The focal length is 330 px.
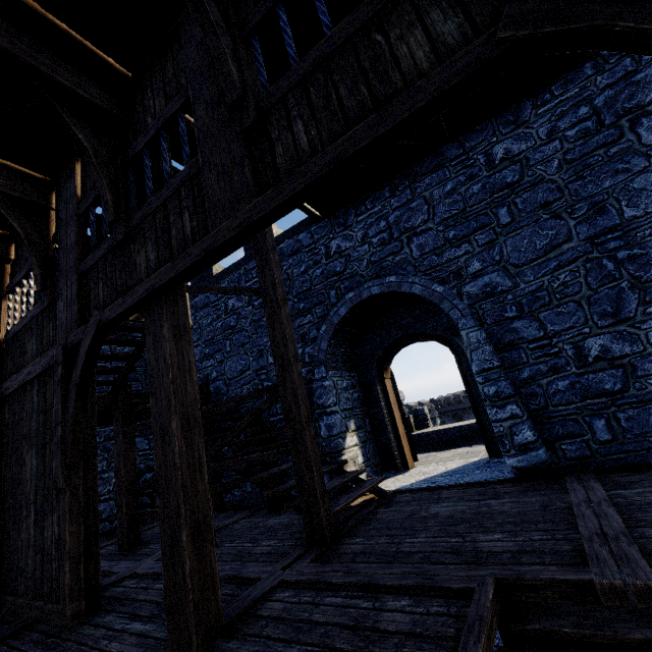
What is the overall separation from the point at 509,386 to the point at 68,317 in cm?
623

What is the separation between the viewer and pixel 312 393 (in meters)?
7.19

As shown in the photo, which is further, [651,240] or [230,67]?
[651,240]

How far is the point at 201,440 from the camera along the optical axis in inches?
121

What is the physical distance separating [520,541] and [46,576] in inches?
200

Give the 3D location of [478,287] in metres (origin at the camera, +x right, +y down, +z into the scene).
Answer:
(2.62, -0.66, 5.61)

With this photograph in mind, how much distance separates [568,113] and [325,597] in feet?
24.0

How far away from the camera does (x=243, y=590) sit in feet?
11.3

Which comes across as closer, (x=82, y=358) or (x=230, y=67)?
(x=230, y=67)

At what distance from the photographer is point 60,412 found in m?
3.79

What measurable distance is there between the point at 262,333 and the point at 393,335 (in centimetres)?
325

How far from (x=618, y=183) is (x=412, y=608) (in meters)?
5.99

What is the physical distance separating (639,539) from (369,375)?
18.1 feet

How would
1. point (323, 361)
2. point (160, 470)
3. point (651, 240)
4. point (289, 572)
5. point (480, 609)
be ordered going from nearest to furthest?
point (480, 609)
point (160, 470)
point (289, 572)
point (651, 240)
point (323, 361)

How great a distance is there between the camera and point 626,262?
459 centimetres

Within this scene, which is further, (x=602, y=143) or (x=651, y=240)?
(x=602, y=143)

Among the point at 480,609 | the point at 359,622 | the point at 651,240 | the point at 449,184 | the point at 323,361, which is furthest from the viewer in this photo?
the point at 323,361

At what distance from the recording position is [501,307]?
17.6 feet

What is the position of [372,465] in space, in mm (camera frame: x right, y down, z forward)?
(1026, 3078, 7215)

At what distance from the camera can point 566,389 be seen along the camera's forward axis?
188 inches

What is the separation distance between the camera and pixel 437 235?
6.10 meters

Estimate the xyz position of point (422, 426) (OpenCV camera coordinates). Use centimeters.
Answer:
(323, 337, 1095)

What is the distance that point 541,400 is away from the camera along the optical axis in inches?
194
